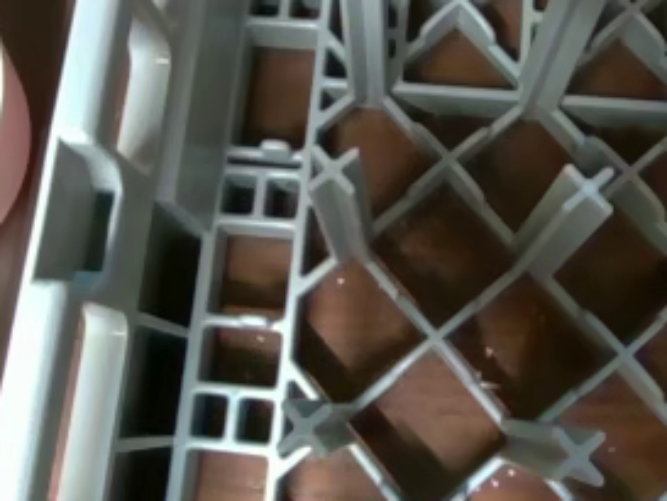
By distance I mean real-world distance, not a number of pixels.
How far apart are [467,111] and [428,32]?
1.10 inches

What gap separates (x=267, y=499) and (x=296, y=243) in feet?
0.24

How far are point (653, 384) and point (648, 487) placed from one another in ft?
0.10

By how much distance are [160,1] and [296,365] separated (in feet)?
0.36

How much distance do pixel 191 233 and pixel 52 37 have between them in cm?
10.0

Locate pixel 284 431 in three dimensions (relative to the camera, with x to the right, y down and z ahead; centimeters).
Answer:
(-1.4, 5.2, 23.2)

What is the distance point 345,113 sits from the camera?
0.25m

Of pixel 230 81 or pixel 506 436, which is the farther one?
pixel 230 81

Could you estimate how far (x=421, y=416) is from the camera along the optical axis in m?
0.24

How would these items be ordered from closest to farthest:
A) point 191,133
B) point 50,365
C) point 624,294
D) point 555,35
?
point 50,365
point 555,35
point 191,133
point 624,294

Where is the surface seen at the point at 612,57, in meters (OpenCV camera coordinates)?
(0.091, -0.063, 0.253)

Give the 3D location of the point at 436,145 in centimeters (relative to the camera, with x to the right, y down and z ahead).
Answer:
(3.1, -3.2, 23.9)

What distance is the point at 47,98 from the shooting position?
0.896 ft

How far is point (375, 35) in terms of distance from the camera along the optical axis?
8.11 inches

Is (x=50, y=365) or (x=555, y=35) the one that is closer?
(x=50, y=365)

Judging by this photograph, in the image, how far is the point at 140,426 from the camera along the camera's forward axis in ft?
0.72

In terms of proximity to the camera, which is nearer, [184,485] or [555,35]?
[555,35]

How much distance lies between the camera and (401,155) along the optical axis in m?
0.25

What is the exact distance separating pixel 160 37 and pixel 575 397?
153 millimetres

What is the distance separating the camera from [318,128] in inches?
9.75

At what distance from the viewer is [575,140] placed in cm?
24.3

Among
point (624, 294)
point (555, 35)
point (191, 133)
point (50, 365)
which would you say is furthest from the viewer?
point (624, 294)

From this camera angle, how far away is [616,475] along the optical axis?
0.766 feet
